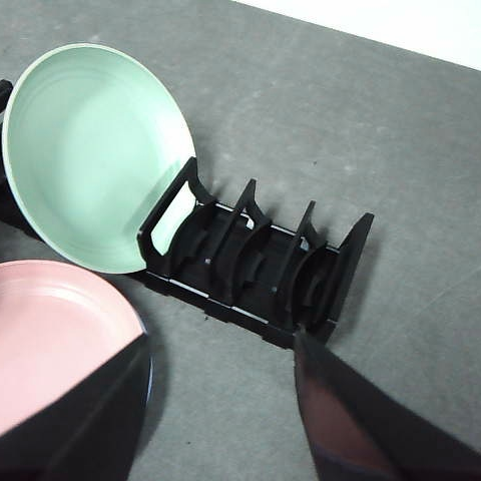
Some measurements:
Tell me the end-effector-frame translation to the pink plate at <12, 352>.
left by 18 centimeters / down by 16 centimeters / forward by 22 centimeters

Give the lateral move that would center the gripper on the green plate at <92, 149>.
left by 12 centimeters

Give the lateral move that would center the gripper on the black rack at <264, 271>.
right by 4 centimeters

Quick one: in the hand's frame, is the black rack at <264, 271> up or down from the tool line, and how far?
down by 12 centimeters

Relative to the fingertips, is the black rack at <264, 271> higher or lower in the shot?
higher

